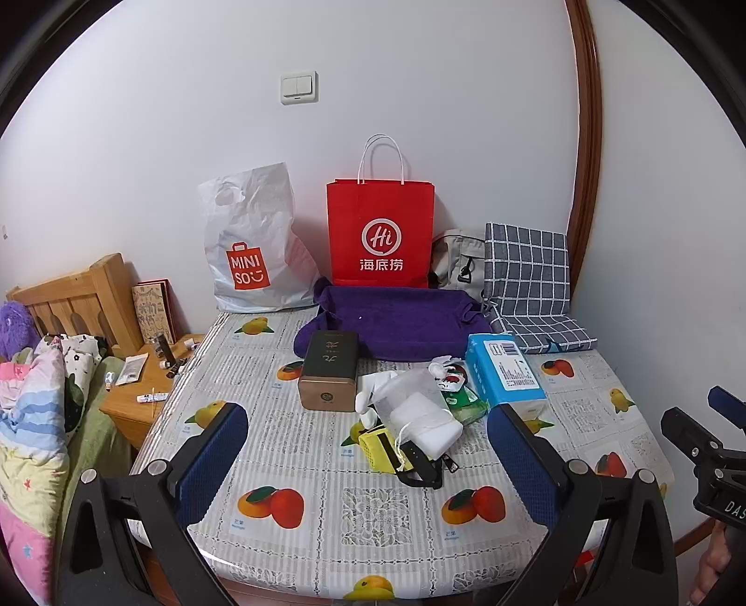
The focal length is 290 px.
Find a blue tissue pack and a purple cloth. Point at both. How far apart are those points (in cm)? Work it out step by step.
Blue tissue pack: pixel (503, 377), depth ≈ 38.9 cm
Purple cloth: pixel (397, 322), depth ≈ 60.4 cm
Offset across the image ≈ 16.3 cm
Depth offset = 60.4 - 38.9 = 21.5 cm
Total distance = √(offset across the image² + depth offset²) = √(16.3² + 21.5²) = 27.0 cm
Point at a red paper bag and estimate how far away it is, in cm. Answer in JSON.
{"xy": [379, 222], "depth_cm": 58.2}
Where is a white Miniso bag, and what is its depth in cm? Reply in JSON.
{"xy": [260, 264], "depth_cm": 53.3}
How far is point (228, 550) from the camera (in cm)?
22.1
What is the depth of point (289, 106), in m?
0.524
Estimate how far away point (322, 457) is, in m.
0.344
